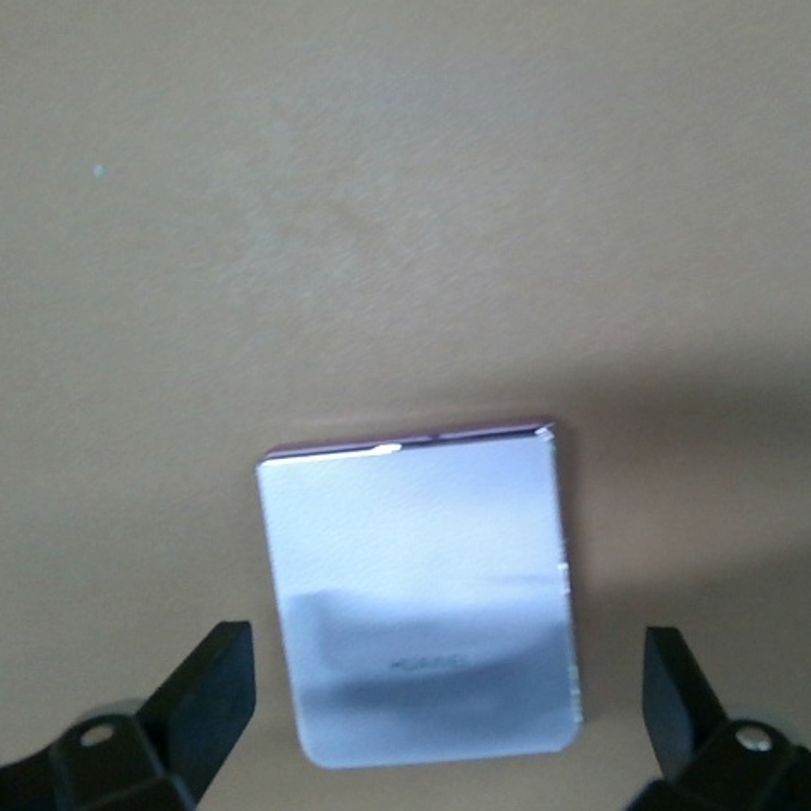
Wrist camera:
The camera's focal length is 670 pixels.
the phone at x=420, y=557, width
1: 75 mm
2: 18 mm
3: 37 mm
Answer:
1
